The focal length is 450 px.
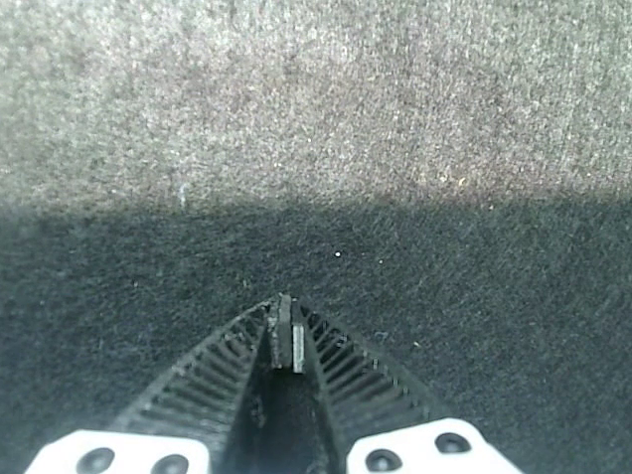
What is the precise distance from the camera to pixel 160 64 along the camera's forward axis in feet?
0.392

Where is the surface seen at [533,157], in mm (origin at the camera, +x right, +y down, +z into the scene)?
(64, -23, 133)

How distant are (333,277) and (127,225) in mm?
56

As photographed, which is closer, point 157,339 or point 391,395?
point 391,395

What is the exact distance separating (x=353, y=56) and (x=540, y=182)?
66 mm

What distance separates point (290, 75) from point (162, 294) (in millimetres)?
69

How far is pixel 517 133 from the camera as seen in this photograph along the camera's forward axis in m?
0.132

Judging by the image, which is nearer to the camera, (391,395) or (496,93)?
(391,395)

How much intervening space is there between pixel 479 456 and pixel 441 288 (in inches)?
2.41

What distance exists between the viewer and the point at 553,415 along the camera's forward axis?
0.450 feet

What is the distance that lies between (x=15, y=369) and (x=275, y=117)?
93 millimetres

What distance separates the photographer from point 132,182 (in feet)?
0.396

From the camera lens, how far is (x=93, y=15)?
0.380 feet

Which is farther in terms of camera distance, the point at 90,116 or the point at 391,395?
the point at 90,116

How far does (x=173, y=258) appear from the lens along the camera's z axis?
0.389 ft

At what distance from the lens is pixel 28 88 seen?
116 mm

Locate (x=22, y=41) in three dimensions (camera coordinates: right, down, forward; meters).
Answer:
(-0.076, -0.050, 0.115)

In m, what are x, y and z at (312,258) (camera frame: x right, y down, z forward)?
(-0.001, 0.006, 0.124)

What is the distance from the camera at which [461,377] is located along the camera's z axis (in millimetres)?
129

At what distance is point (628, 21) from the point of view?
13.3 centimetres

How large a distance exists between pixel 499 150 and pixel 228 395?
100mm
